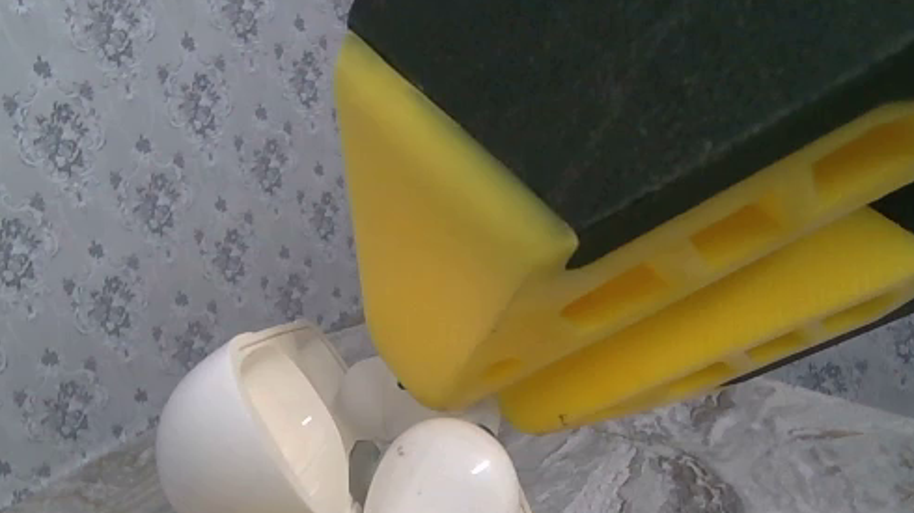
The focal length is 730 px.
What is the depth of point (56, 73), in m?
0.496
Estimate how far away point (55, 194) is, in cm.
51.4
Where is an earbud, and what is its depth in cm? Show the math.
Pixel: (443, 497)
Opposite edges: (366, 499), (519, 499)
Size in pixels = 519 - 366 = 153 px
Real size ≈ 1.5 cm
Depth = focal length * real size / size in pixels = 730 * 1.5 / 153 = 7.2 cm
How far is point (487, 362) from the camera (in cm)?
7.5
